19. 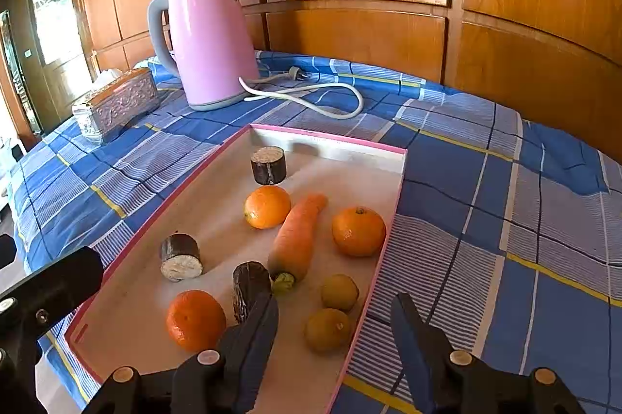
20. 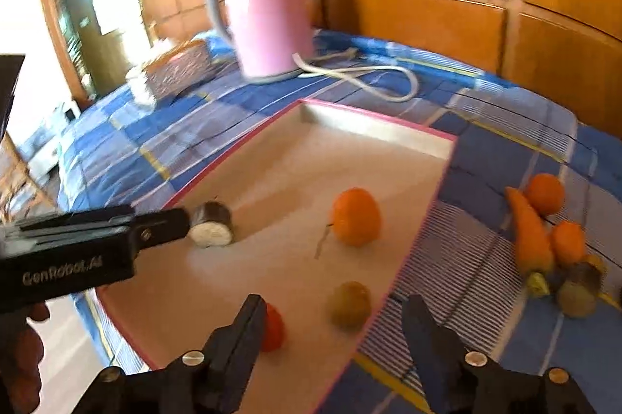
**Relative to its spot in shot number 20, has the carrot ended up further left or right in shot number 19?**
Left.

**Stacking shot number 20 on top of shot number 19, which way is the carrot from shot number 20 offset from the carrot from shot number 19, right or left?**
Right.

